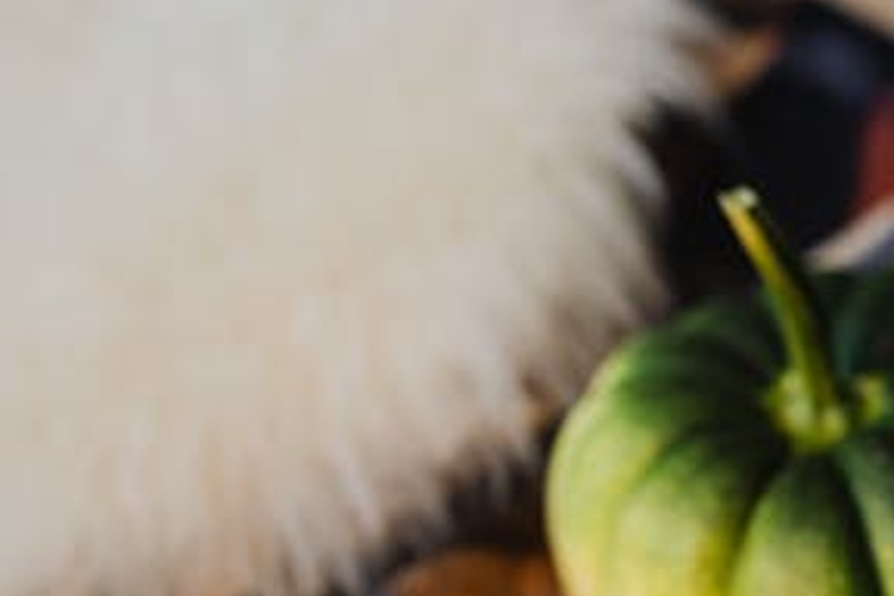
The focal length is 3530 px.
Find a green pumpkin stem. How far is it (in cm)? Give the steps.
Pixel: (796, 324)
Opposite edges: (746, 190), (830, 442)
Span in the image = √((830 − 746)² + (442 − 190)²) = 266 px
Physical span ≈ 5.4 cm
Depth = focal length × physical span ÷ span in the image = 3530 × 5.4 ÷ 266 = 71.7 cm
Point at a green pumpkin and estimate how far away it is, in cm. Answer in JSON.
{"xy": [814, 488], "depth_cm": 70.5}
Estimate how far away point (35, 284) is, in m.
0.800
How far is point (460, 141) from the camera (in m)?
0.827
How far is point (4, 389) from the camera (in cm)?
78.2
